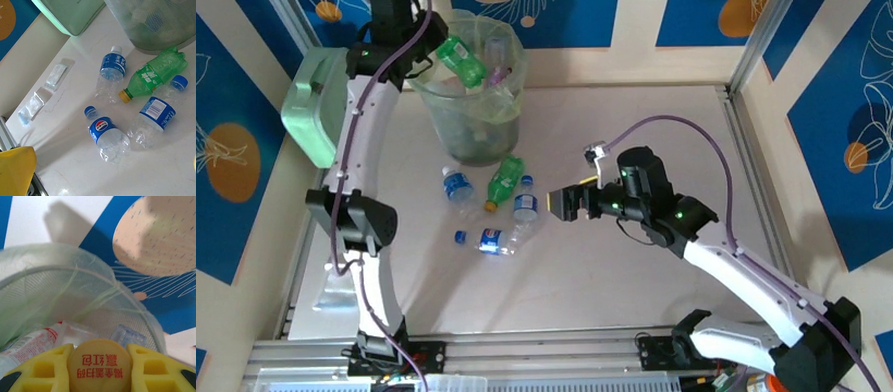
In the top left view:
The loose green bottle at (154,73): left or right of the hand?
Aligning the TCP with the loose green bottle at (154,73) requires a shift to the right.
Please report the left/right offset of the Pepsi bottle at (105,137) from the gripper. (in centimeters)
The lateral shift required before the jaws line up with the Pepsi bottle at (105,137) is 1.7 cm left.
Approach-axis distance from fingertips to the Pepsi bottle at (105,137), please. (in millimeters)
The forward distance from the fingertips along the gripper's axis to the Pepsi bottle at (105,137) is 174 mm.
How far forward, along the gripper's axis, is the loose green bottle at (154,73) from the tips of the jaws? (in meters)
Counting only the direction the gripper points, the loose green bottle at (154,73) is ahead of the jaw tips by 0.247 m.
